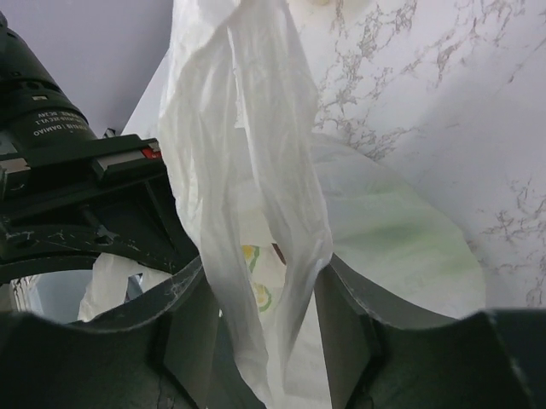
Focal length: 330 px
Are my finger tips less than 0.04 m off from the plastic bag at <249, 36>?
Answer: no
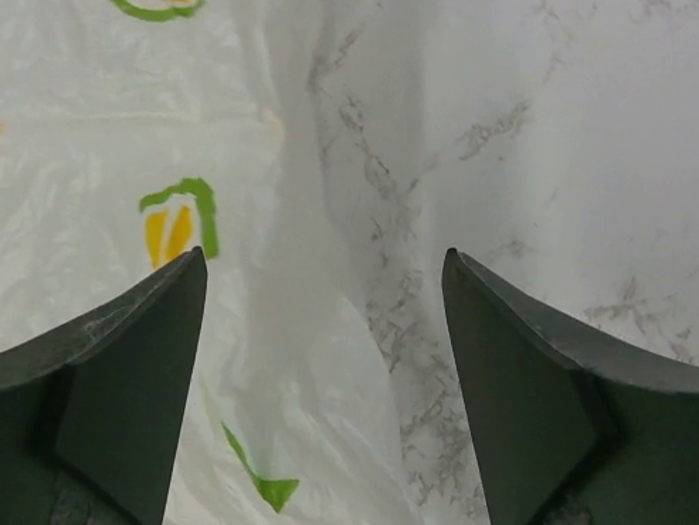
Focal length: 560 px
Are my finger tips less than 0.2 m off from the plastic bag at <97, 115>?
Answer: yes
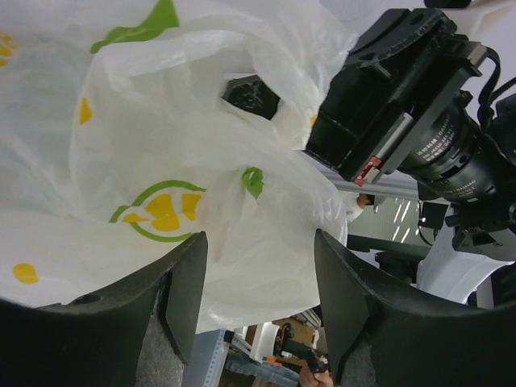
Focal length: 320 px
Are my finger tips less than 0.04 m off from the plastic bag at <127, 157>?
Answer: no
